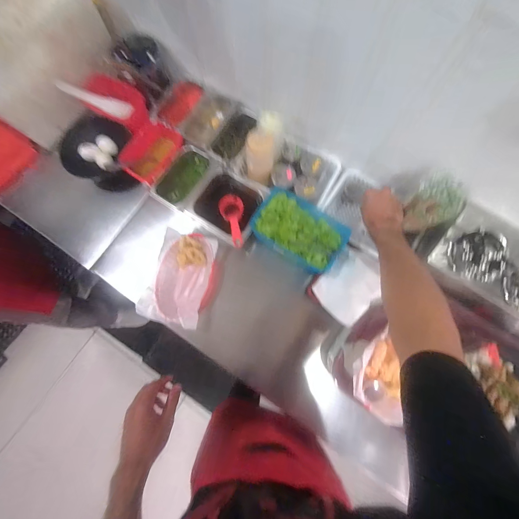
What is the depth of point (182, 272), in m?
0.635
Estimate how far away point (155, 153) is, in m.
0.674
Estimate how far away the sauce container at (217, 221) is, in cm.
69.1
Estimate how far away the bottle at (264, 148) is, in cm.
62.7
